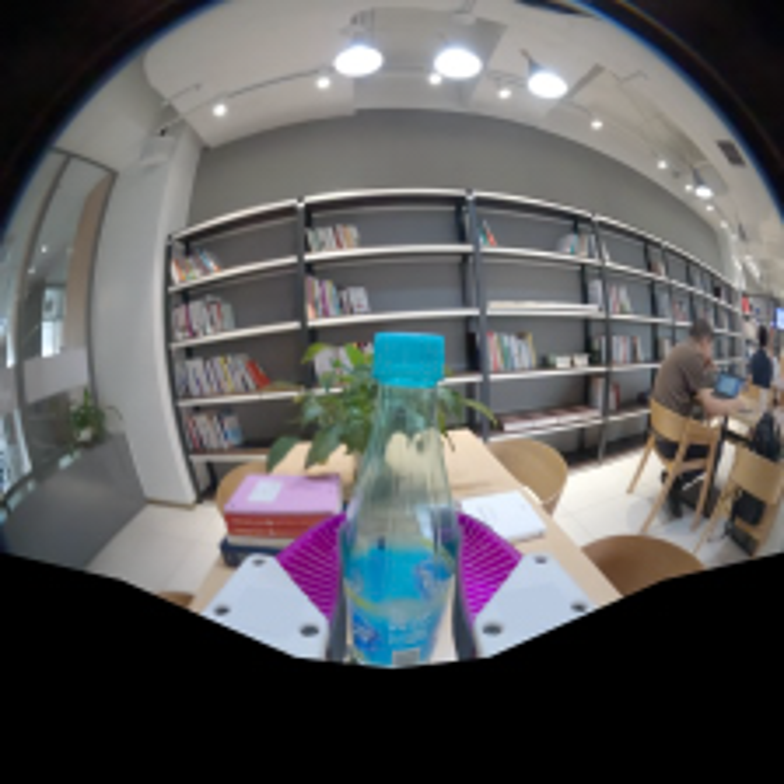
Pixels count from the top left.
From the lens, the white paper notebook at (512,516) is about 53.8 centimeters away.
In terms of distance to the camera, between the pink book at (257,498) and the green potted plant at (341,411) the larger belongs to the green potted plant.
